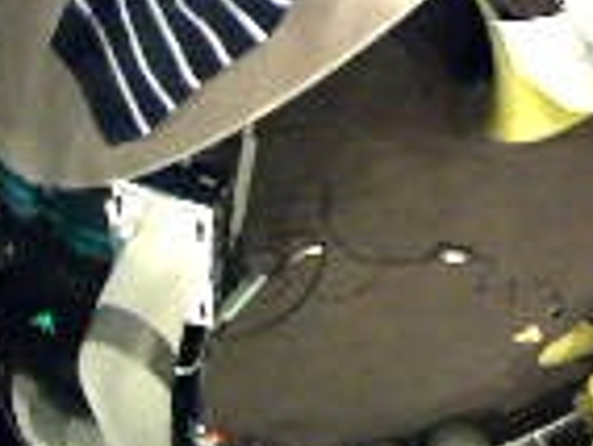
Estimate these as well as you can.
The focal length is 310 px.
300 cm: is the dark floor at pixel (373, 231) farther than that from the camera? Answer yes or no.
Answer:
no
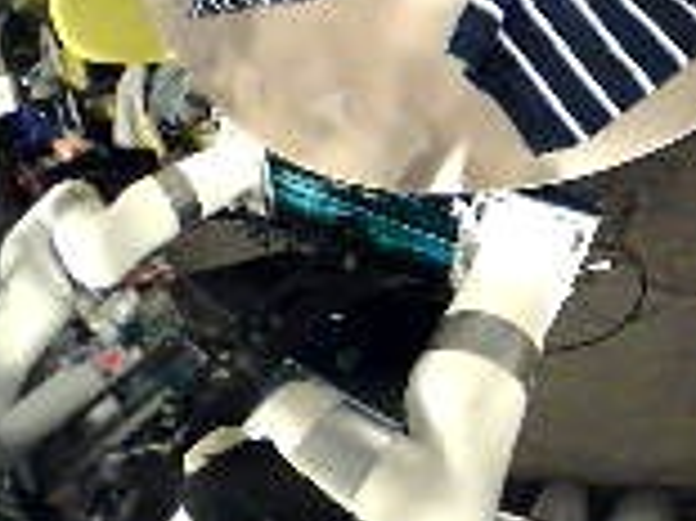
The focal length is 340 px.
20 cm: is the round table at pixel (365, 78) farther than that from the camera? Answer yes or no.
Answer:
yes
